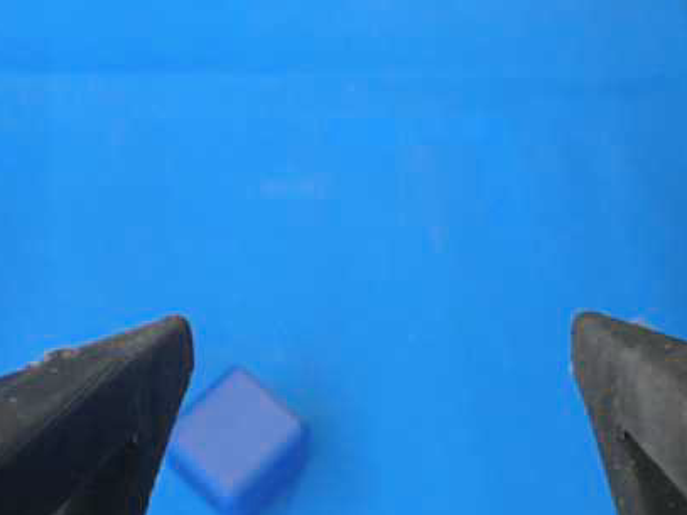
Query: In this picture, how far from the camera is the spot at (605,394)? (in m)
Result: approximately 0.134 m
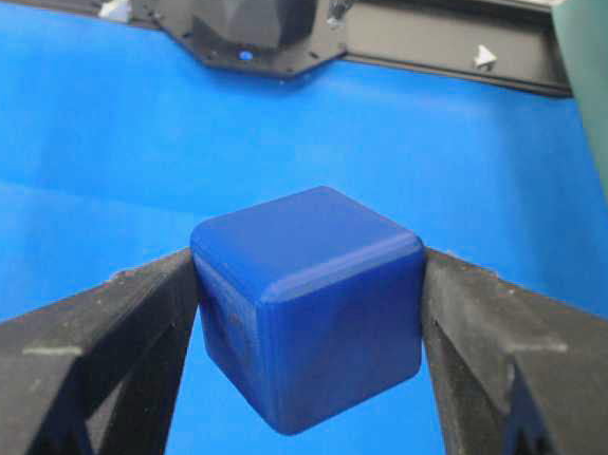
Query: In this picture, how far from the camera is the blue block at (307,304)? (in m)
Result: approximately 0.125 m
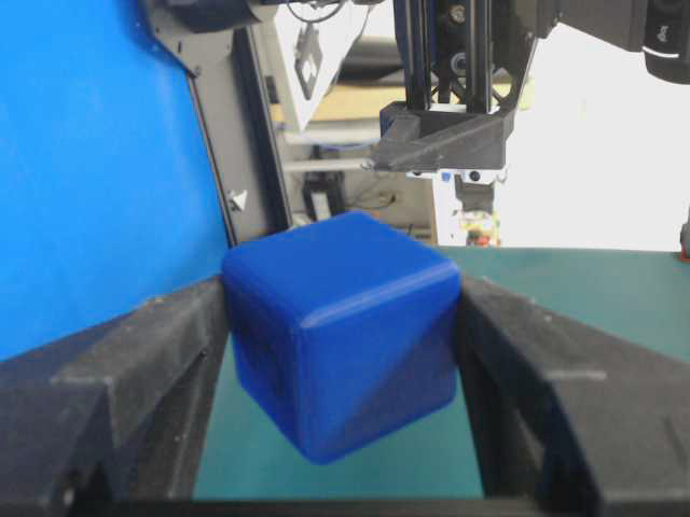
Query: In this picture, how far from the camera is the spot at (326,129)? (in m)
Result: approximately 2.275 m
